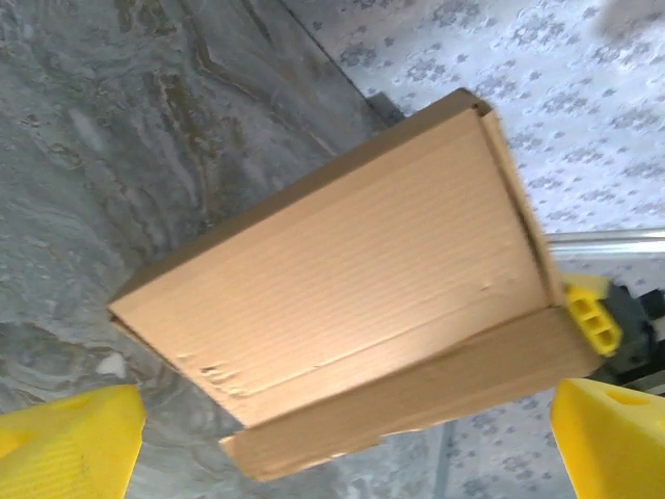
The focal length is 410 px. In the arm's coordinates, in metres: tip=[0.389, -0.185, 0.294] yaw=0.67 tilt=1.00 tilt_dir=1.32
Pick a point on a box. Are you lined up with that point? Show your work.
Box: pixel (381, 300)
Where the gripper would land if lowered straight down: (21, 326)
Gap right in the image ≈ 0.149 m
Gap up in the image ≈ 0.017 m
Image right, in the arm's axes = (cos(yaw), sin(yaw)) = (cos(0.67), sin(0.67)) = (0.784, 0.621)
Image up, in the arm's axes = (-sin(yaw), cos(yaw)) = (-0.621, 0.784)
Move = gap right × image right + gap up × image up = 0.149 × (0.784, 0.621) + 0.017 × (-0.621, 0.784) = (0.106, 0.106) m
Target = tip + move = (0.389, -0.185) + (0.106, 0.106) = (0.495, -0.079) m
Length of the move = √(0.106² + 0.106²) = 0.150 m
Lined up (within 0.02 m)? 0.150 ≥ 0.02, so no
